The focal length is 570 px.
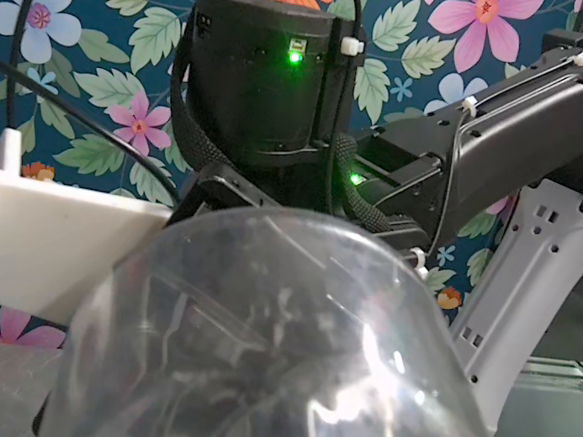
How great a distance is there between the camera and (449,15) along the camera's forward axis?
67.5 centimetres

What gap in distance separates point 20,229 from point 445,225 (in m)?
0.206

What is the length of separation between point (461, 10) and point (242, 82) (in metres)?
0.536

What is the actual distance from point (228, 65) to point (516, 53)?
59.3 cm

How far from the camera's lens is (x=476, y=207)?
0.308 metres

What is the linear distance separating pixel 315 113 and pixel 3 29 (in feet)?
1.596

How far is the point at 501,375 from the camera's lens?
41.5cm

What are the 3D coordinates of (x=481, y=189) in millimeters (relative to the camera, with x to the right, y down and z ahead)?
(101, -15, 305)

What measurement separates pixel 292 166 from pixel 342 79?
41 mm

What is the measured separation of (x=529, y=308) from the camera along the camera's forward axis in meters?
0.406

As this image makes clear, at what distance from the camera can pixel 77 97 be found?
2.043ft

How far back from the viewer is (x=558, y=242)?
0.400 metres

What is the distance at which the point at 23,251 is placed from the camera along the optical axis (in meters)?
0.162

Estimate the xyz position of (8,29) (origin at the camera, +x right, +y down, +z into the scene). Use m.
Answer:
(-0.300, -0.187, 0.583)

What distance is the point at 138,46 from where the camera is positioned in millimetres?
617

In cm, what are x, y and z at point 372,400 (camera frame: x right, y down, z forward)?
(1.1, 2.3, 7.9)

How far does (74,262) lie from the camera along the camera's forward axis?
16.9 cm
